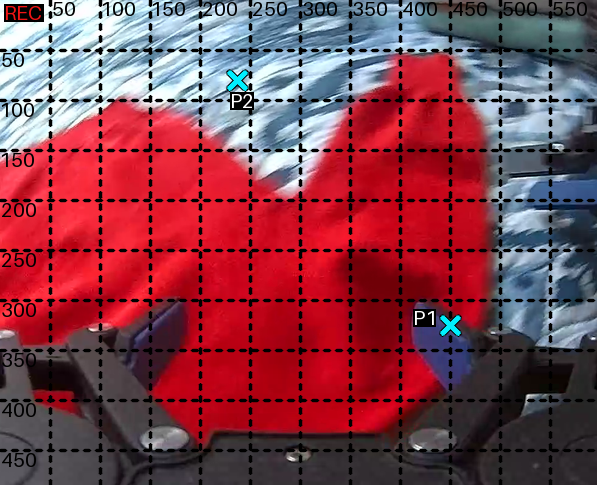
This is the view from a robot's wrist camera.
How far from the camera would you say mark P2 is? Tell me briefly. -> It's 38.9 centimetres away.
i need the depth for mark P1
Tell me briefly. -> Looks like 11.8 centimetres.
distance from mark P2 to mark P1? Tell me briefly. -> Roughly 33.3 centimetres.
